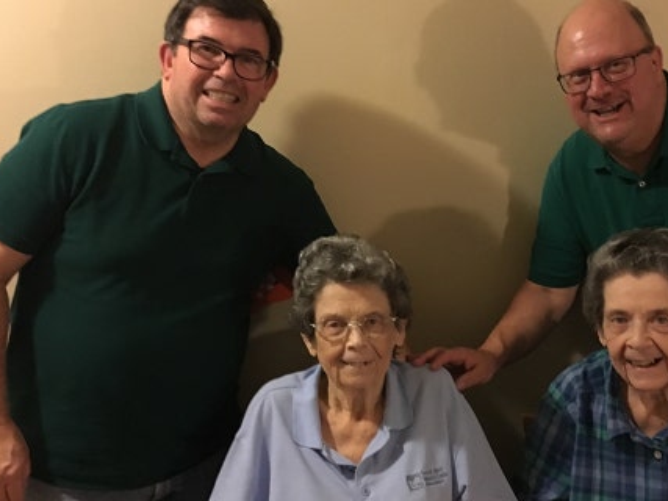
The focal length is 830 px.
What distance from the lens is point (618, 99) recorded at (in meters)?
1.67

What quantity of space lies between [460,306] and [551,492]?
62 cm

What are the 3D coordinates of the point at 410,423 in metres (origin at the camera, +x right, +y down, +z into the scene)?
(0.15, 0.33, 1.56)

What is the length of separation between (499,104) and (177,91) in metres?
0.81

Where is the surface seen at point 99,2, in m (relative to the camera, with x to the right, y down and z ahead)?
(-0.52, -0.55, 1.89)

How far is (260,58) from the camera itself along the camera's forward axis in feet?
5.46

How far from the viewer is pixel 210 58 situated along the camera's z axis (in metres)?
1.62

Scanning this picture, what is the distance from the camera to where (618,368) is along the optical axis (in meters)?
1.51

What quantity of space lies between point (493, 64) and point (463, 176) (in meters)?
0.28

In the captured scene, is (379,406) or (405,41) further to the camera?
(405,41)

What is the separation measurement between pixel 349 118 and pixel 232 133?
0.39 m

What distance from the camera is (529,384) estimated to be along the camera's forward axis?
218cm

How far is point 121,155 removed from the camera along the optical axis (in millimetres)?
1677

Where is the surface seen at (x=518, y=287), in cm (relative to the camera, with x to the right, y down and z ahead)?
(48, 10, 213)

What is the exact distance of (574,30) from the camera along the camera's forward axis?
1697 millimetres

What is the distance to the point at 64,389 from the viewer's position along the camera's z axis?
5.60ft

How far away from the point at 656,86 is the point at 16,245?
133cm

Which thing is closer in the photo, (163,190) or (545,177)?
(163,190)

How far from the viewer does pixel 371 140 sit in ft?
6.65

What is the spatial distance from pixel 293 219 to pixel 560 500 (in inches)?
32.1
